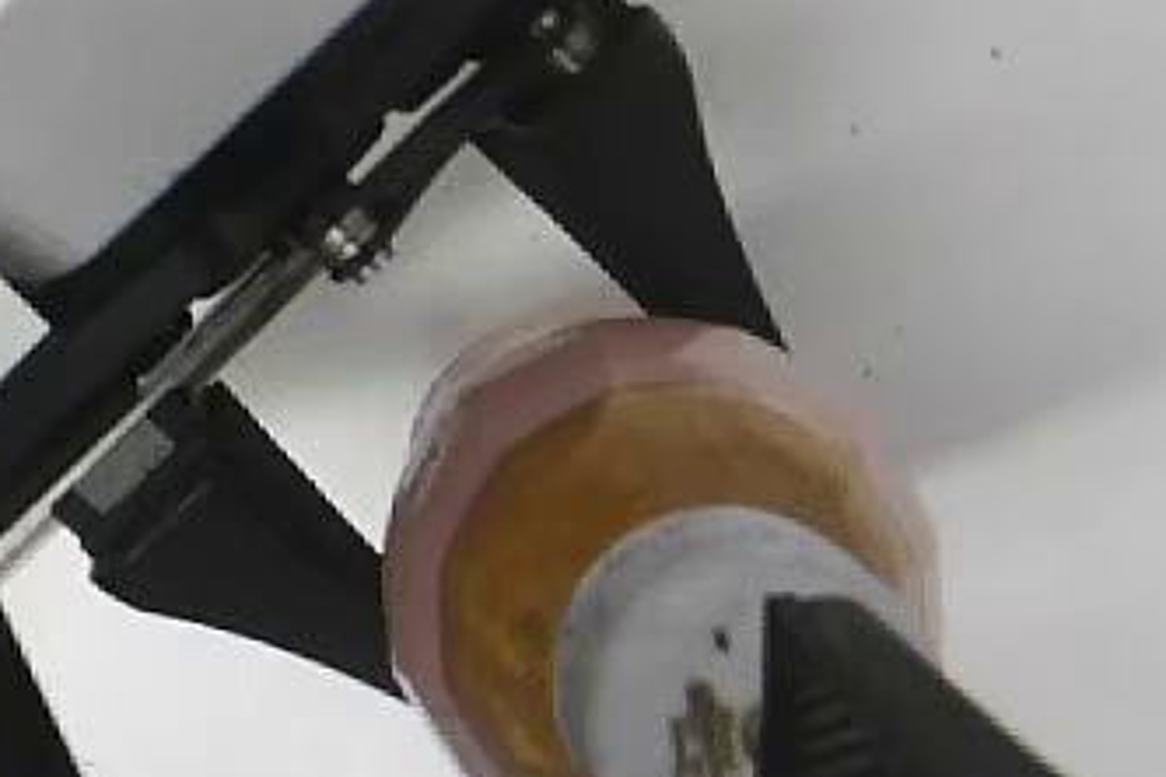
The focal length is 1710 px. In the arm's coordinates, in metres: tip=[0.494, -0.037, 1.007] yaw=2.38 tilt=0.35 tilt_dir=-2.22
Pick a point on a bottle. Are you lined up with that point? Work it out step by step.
Bottle: at (625, 481)
Going straight down, the gripper lands at: (407, 568)
Error right in the image ≈ 0.021 m
Error up in the image ≈ 0.011 m
Image right, in the arm's axes = (cos(yaw), sin(yaw)) = (cos(2.38), sin(2.38)) = (-0.724, 0.690)
Image up, in the arm's axes = (-sin(yaw), cos(yaw)) = (-0.690, -0.724)
Move = error right × image right + error up × image up = 0.021 × (-0.724, 0.690) + 0.011 × (-0.690, -0.724) = (-0.023, 0.007) m
Target = tip + move = (0.494, -0.037) + (-0.023, 0.007) = (0.471, -0.030) m
Distance to move = √((-0.023)² + 0.007²) = 0.024 m
Lined up (within 0.02 m)? 0.024 ≥ 0.02, so no
